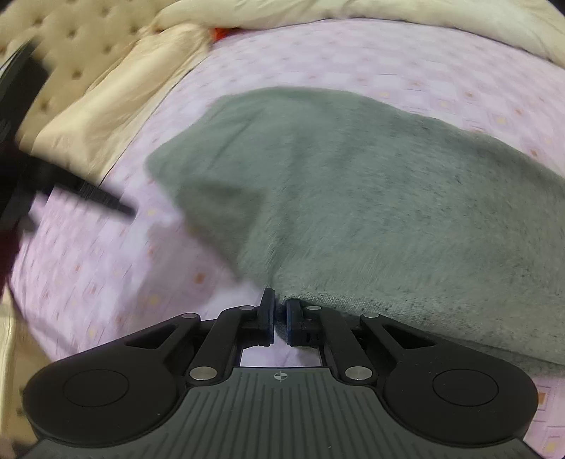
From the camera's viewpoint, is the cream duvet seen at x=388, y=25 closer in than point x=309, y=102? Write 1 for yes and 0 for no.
0
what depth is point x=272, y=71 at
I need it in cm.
36.1
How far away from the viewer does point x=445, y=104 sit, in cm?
22.8
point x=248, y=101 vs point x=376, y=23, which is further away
point x=376, y=23
